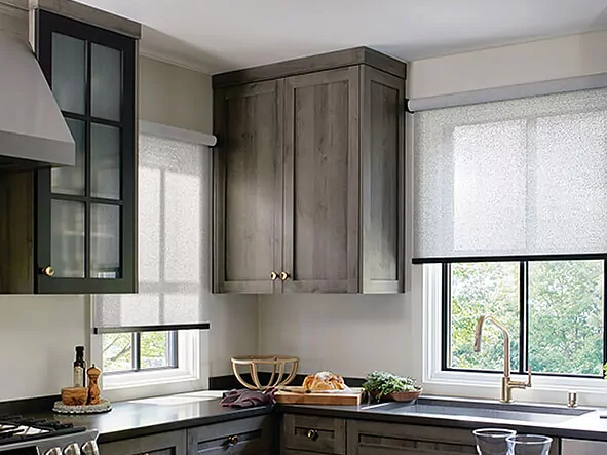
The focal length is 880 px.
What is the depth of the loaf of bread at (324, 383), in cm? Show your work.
Edge pixels: (302, 386), (346, 384)
Physical size: about 20.3 cm
Size in pixels = sqrt((346 - 302)^2 + (386 - 384)^2) = 44 px
Distance = focal length * physical size / size in pixels = 880 * 20.3 / 44 = 406.0 cm
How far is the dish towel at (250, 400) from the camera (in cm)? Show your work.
Edge pixels: (220, 400), (274, 399)
Physical size: about 24.1 cm
Size in pixels = sqrt((274 - 220)^2 + (400 - 399)^2) = 54 px
Distance = focal length * physical size / size in pixels = 880 * 24.1 / 54 = 392.7 cm
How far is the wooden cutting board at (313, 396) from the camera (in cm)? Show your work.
Edge pixels: (274, 396), (362, 396)
Physical size: about 39.3 cm
Size in pixels = 362 - 274 = 88 px
Distance = focal length * physical size / size in pixels = 880 * 39.3 / 88 = 393.0 cm
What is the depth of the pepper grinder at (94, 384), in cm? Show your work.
Edge pixels: (94, 364), (94, 404)
Physical size: about 17.3 cm
Size in pixels = 404 - 364 = 40 px
Distance = focal length * physical size / size in pixels = 880 * 17.3 / 40 = 380.6 cm
